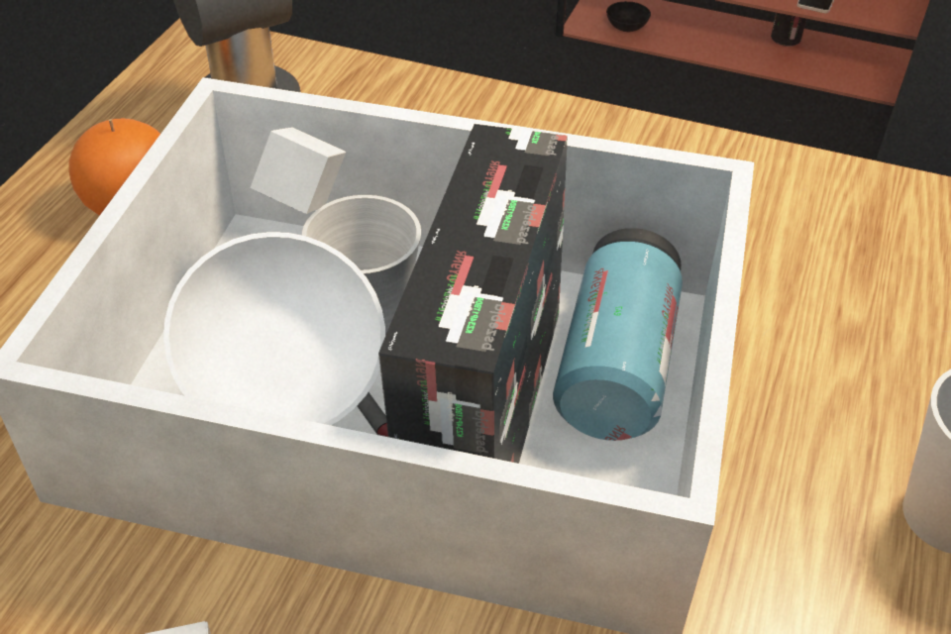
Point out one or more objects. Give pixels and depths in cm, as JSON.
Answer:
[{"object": "box", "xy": [481, 300], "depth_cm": 59.1}, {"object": "cube", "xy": [297, 169], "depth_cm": 74.0}]

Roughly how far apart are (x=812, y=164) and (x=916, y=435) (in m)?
0.293

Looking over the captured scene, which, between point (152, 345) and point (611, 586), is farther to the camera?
point (152, 345)

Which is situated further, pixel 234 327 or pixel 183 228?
pixel 183 228

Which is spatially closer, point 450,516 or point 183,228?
point 450,516

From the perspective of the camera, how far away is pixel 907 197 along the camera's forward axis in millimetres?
917

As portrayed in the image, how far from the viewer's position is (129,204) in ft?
2.337

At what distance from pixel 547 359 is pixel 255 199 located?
0.884 ft

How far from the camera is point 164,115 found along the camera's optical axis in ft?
3.231

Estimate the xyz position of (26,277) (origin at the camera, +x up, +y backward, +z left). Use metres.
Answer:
(0.030, -0.837, 0.339)

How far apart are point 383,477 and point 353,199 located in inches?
10.36

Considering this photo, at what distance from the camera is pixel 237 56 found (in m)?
0.901

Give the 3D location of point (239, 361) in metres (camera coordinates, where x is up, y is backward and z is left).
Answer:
(-0.028, -0.696, 0.148)

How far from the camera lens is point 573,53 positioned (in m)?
2.684

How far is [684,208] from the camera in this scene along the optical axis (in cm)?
77.6

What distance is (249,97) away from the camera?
31.49 inches

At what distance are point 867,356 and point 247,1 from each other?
1.763 feet

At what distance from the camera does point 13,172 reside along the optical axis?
7.665 feet
